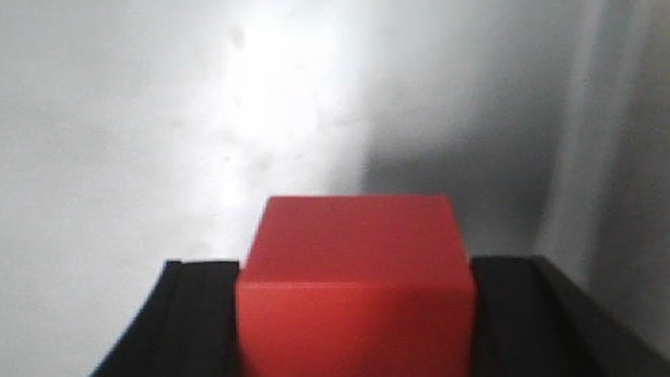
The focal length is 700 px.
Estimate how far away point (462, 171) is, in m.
0.225
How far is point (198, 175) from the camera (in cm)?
23.5
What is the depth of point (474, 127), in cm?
22.4
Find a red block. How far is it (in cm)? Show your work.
Pixel: (356, 285)
Edge pixels: (239, 336), (469, 336)
Size in pixels = 469 - 239 = 230 px
True size ≈ 3.3 cm
Distance from the camera = focal length × true size / size in pixels = 700 × 3.3 / 230 = 10.0 cm
